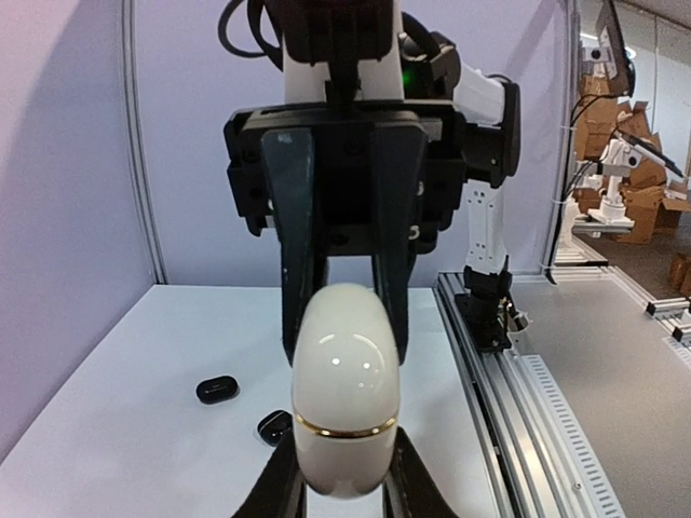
Input: depth of the spot at (342, 316)
A. 5 inches B. 3 inches C. 9 inches D. 15 inches
Output: B
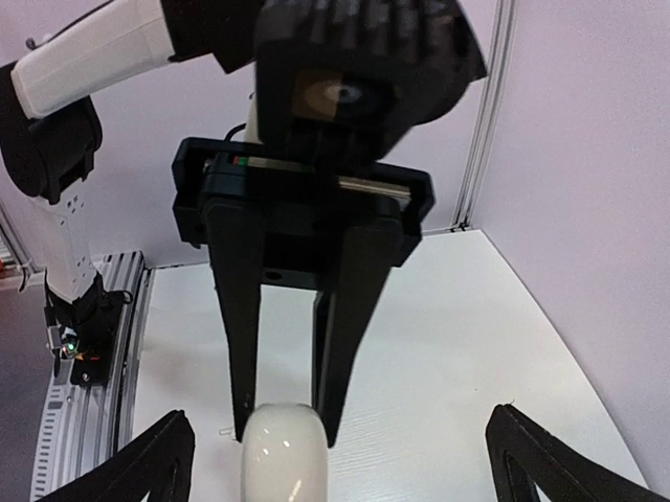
Input: depth of the spot at (573, 203)
A. 7 inches B. 19 inches C. 12 inches
Output: B
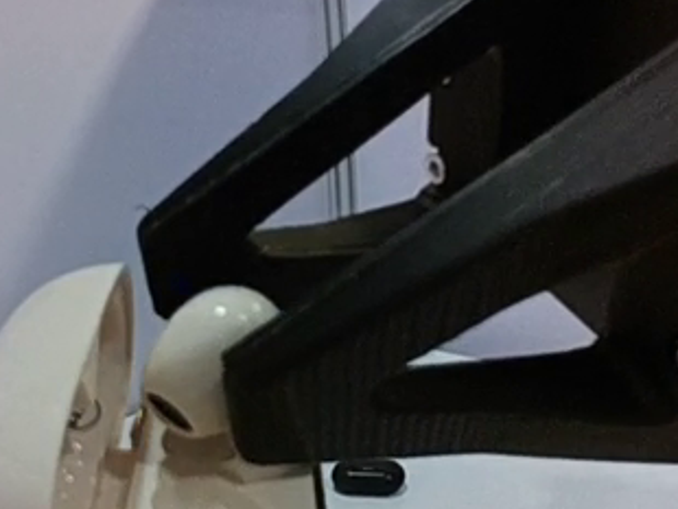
Input: depth of the spot at (1, 53)
A. 51 inches B. 26 inches C. 102 inches
Output: B
